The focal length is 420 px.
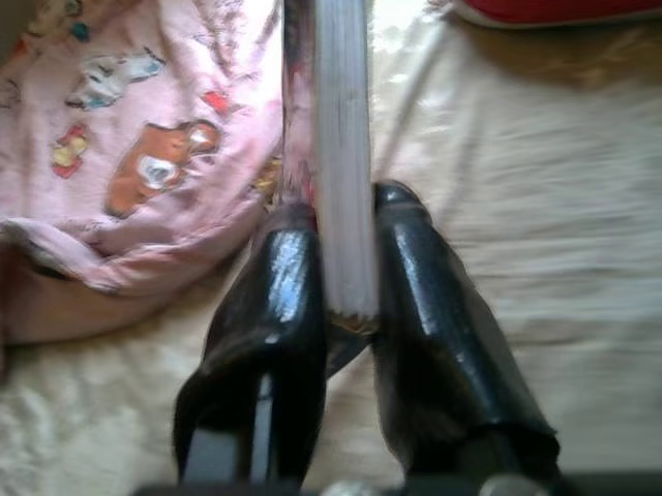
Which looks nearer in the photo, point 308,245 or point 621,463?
point 308,245

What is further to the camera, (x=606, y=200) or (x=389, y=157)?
(x=389, y=157)

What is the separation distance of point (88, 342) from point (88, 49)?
0.710 meters

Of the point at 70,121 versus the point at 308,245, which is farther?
the point at 70,121

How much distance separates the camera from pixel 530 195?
17.19 inches

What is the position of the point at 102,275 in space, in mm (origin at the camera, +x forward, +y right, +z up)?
(444, -241, -32)

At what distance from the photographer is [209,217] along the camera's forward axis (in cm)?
47.1

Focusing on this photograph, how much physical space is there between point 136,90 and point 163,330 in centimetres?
49.2

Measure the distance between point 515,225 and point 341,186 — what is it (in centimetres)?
39.9

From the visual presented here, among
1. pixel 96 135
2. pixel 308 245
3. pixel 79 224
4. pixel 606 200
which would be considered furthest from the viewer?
pixel 96 135

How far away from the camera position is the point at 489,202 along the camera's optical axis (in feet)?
1.460

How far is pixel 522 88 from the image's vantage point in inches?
20.90

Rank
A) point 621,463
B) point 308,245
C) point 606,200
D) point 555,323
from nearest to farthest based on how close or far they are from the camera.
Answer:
point 308,245 → point 621,463 → point 555,323 → point 606,200

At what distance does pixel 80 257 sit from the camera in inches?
17.75

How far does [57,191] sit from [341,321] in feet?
2.242

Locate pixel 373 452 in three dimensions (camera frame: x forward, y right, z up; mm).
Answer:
(335, 37, -167)

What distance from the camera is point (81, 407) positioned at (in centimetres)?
42.0

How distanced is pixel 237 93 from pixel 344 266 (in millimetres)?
571

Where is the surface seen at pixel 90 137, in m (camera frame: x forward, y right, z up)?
(0.681, -0.391, 0.178)

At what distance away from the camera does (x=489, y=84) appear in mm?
550

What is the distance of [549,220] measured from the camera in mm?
414

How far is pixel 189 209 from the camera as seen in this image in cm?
49.8

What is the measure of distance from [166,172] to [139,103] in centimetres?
20.9
